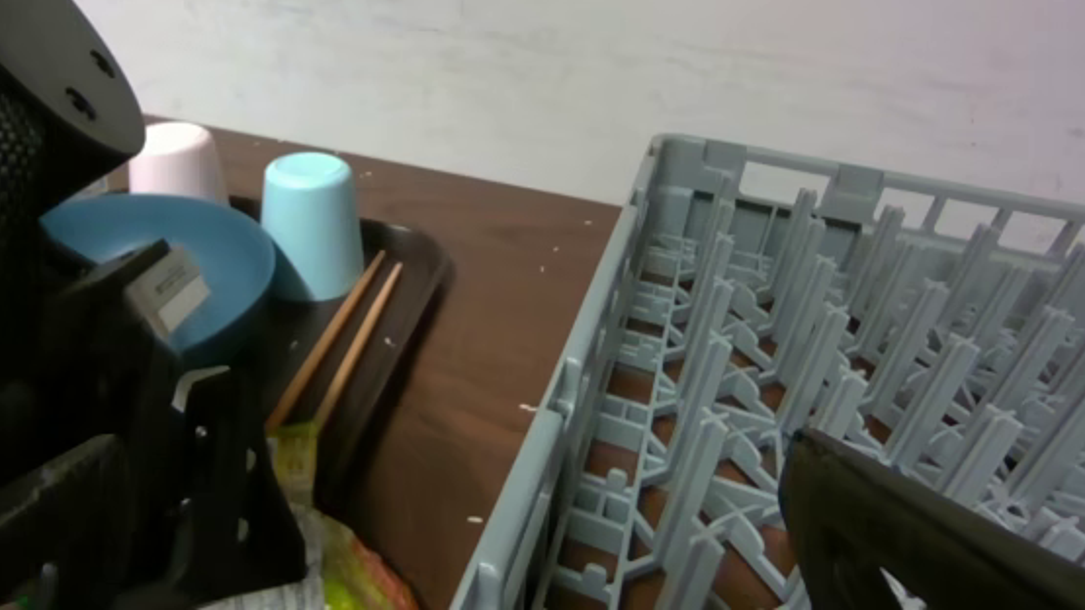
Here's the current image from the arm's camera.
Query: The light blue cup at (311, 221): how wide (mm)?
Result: Approximately 60 mm.
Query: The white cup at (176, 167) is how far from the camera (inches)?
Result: Approximately 17.4 in.
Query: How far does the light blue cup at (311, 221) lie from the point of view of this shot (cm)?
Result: Approximately 40.7 cm.
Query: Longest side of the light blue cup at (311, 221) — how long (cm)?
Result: Approximately 10.0 cm.
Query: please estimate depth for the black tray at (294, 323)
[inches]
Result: Approximately 16.1 in.
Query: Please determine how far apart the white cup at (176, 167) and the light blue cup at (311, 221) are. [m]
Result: Approximately 0.116 m.
